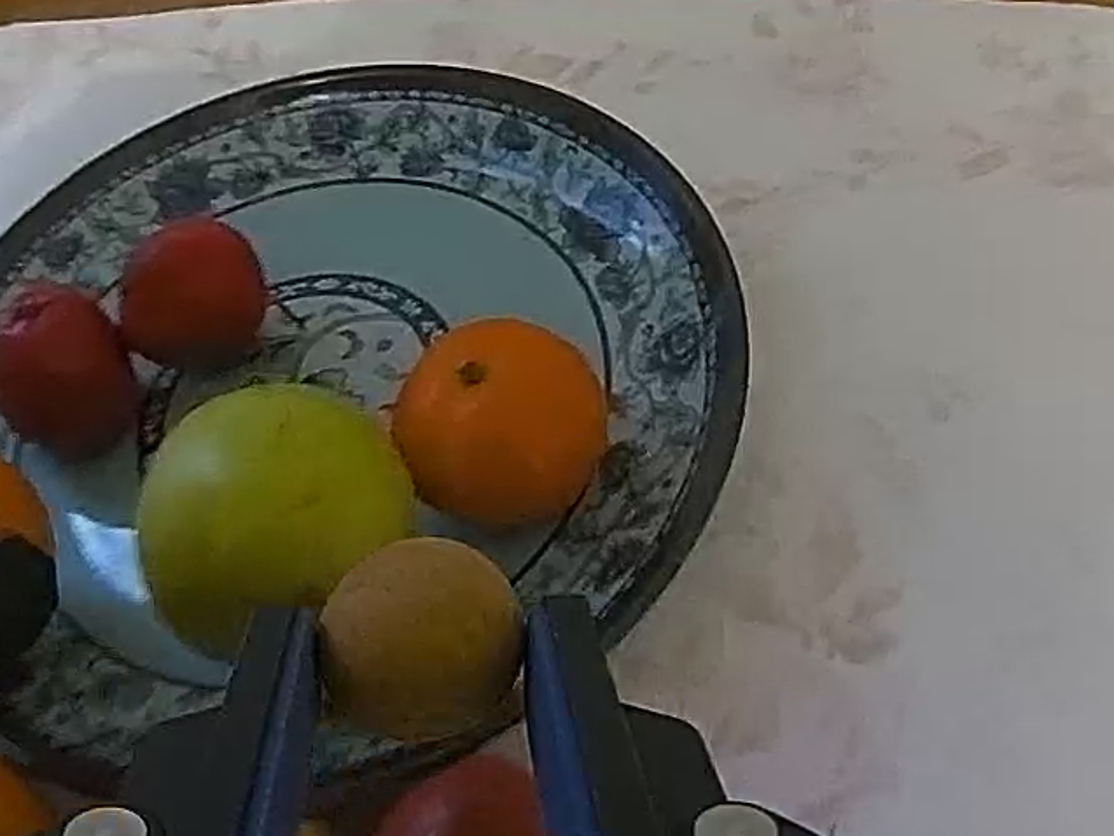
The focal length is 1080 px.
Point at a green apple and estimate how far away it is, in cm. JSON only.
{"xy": [273, 485], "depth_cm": 15.3}
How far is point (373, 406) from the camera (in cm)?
20.9
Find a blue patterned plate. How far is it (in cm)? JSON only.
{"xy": [410, 200], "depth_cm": 24.3}
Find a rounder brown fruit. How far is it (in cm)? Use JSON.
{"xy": [420, 627], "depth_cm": 11.1}
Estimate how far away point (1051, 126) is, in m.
0.223
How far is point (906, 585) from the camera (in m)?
0.165
